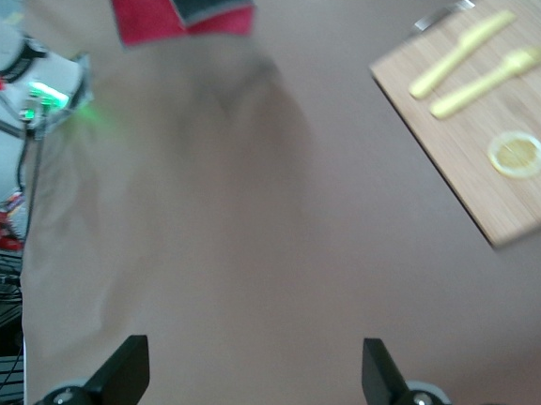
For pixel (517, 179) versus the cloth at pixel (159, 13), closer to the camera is pixel (517, 179).
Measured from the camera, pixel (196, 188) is 27.1 inches away.
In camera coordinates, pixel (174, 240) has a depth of 26.5 inches.
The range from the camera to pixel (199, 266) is 24.7 inches.
